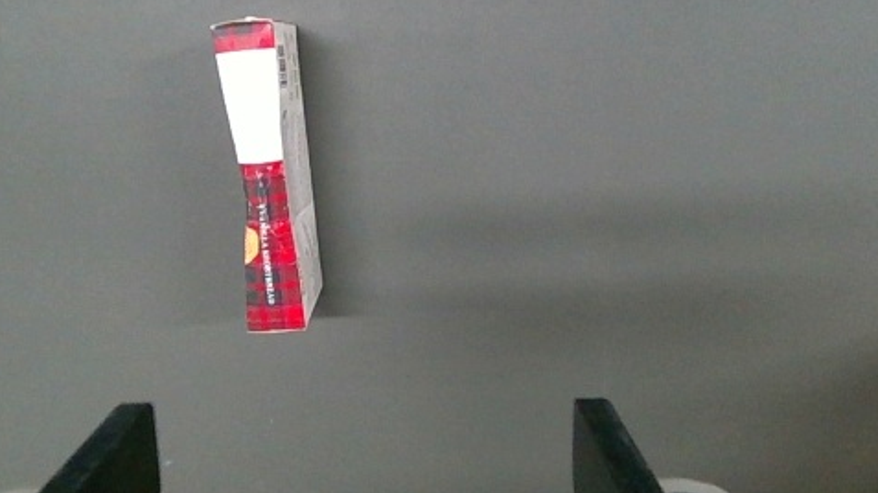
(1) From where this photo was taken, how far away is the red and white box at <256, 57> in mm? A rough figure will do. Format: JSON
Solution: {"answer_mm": 436}
